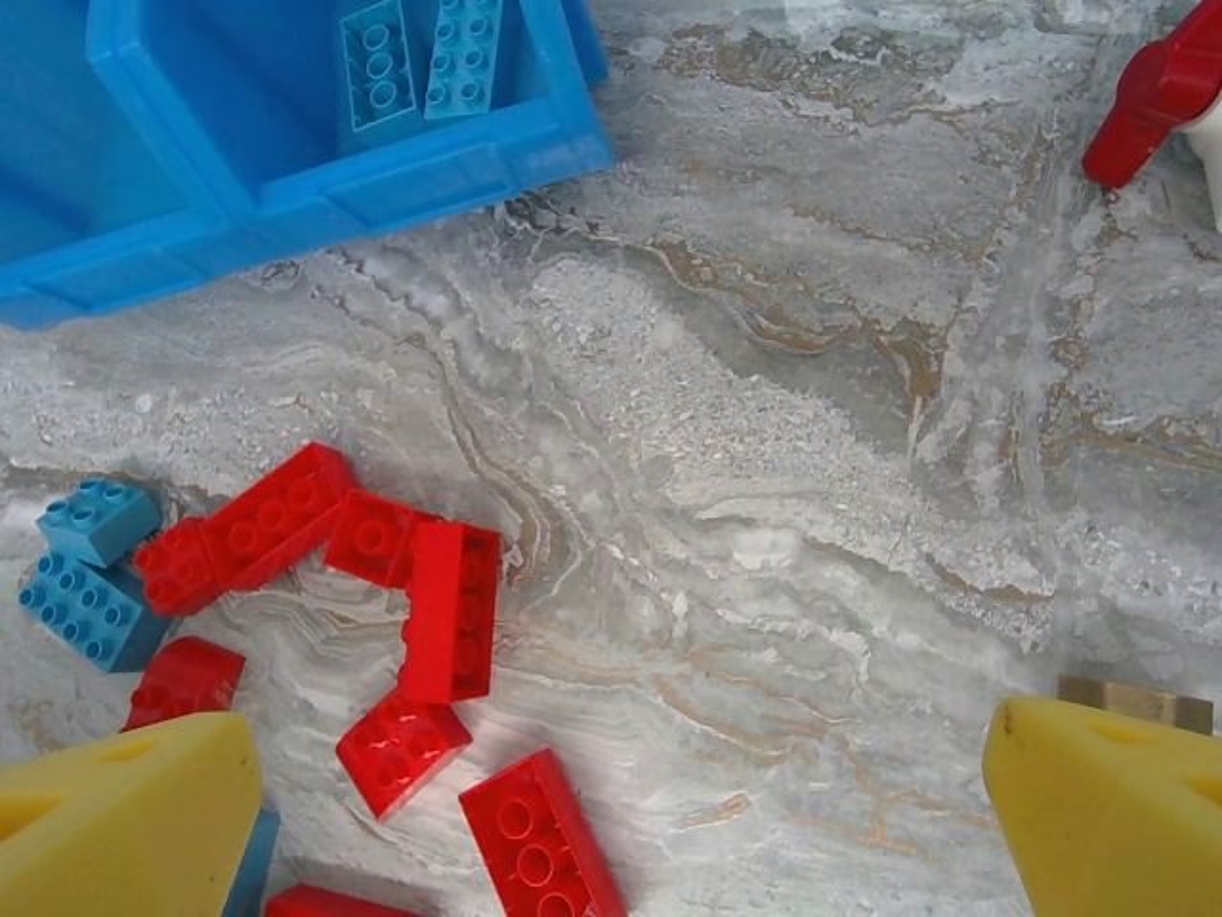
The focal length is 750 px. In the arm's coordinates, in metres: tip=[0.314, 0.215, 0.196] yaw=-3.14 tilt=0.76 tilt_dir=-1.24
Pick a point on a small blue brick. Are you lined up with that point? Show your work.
Small blue brick: at (107, 516)
Spot straight below the gripper: (771, 687)
Offset right in the picture ≈ -0.275 m
Offset up in the picture ≈ 0.073 m
Picture right, in the arm's axes = (cos(yaw), sin(yaw)) = (cos(-3.14), sin(-3.14)) = (-1.000, -0.002)
Picture up, in the arm's axes = (-sin(yaw), cos(yaw)) = (0.002, -1.000)
Move = offset right × picture right + offset up × picture up = -0.275 × (-1.000, -0.002) + 0.073 × (0.002, -1.000) = (0.275, -0.072) m
Goal = tip + move = (0.314, 0.215) + (0.275, -0.072) = (0.589, 0.143) m
Distance to move = √(0.275² + (-0.072)²) = 0.284 m
Lined up (within 0.02 m)? 0.284 ≥ 0.02, so no
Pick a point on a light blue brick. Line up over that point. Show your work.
Light blue brick: at (472, 67)
Spot straight below the gripper: (771, 687)
Offset right in the picture ≈ -0.103 m
Offset up in the picture ≈ 0.256 m
Picture right, in the arm's axes = (cos(yaw), sin(yaw)) = (cos(-3.14), sin(-3.14)) = (-1.000, -0.002)
Picture up, in the arm's axes = (-sin(yaw), cos(yaw)) = (0.002, -1.000)
Move = offset right × picture right + offset up × picture up = -0.103 × (-1.000, -0.002) + 0.256 × (0.002, -1.000) = (0.104, -0.256) m
Goal = tip + move = (0.314, 0.215) + (0.104, -0.256) = (0.418, -0.041) m
Distance to move = √(0.104² + (-0.256)²) = 0.276 m
Lined up to begin with (within 0.02 m)? 0.276 ≥ 0.02, so no
